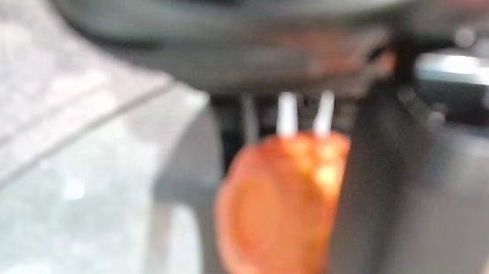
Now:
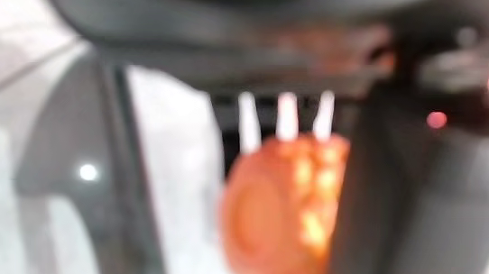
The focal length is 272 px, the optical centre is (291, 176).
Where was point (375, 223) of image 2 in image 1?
on the gripper
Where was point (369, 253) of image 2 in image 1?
on the gripper
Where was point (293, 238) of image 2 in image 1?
moved
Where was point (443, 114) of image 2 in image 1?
on the gripper
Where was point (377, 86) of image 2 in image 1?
on the gripper
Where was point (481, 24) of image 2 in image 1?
on the gripper
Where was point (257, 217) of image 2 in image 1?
moved
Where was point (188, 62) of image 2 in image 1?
on the gripper
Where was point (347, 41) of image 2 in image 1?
on the gripper
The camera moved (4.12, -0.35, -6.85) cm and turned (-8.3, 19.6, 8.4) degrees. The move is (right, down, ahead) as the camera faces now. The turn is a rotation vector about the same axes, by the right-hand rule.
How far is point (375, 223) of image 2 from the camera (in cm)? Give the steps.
Match in image 1: it moves with the camera, so can't triangulate
Depth by eye ≈ 5.7 cm
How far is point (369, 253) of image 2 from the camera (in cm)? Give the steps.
Match in image 1: it moves with the camera, so can't triangulate
Depth by eye ≈ 6.0 cm
